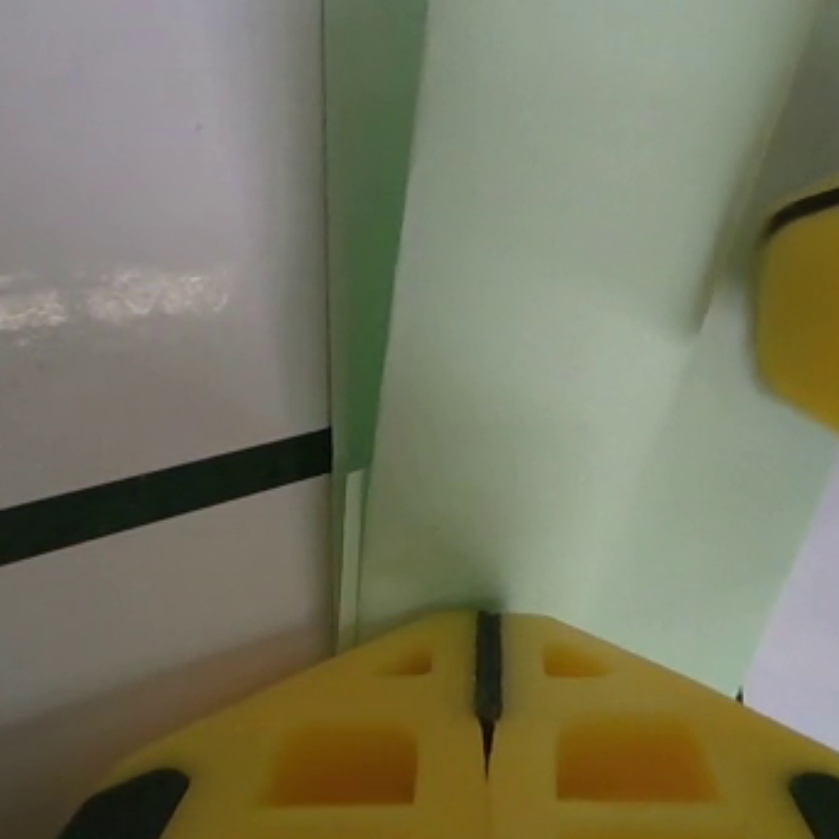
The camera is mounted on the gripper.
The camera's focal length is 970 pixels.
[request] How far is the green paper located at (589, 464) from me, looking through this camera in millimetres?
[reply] 97 mm
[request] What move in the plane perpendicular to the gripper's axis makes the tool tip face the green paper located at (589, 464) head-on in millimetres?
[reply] 10 mm right, then 15 mm up
